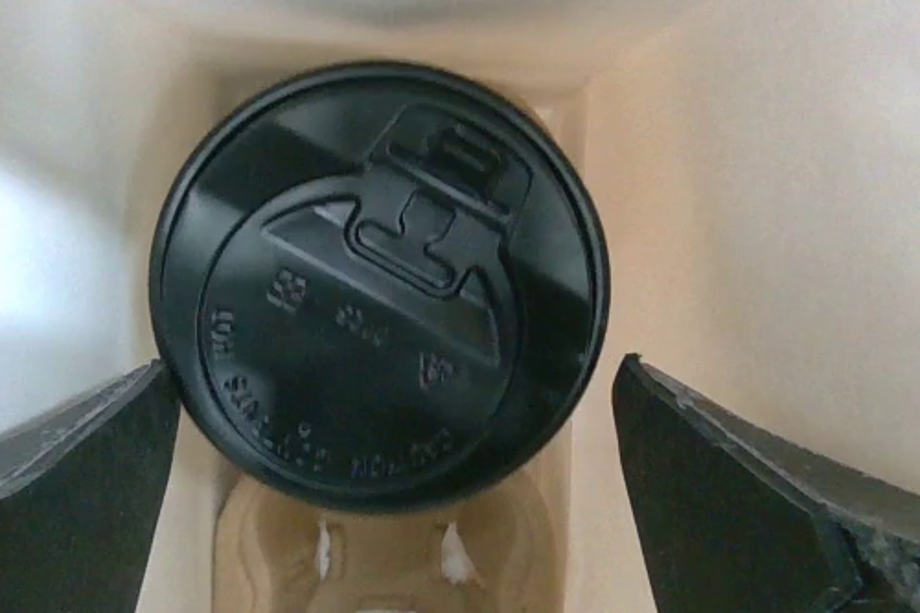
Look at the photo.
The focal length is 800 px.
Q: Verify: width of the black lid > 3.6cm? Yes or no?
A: Yes
